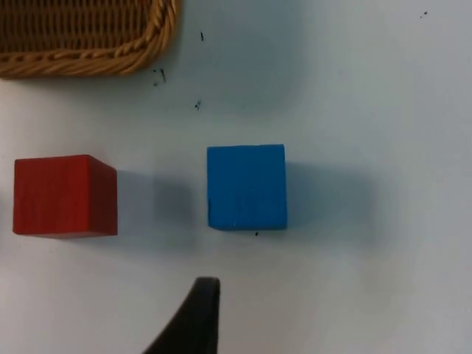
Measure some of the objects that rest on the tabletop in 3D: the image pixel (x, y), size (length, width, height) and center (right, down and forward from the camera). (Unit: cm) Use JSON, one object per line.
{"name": "red cube", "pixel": [71, 196], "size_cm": [5.2, 5.1, 5.2], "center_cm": [-11.4, 1.8, 31.2]}

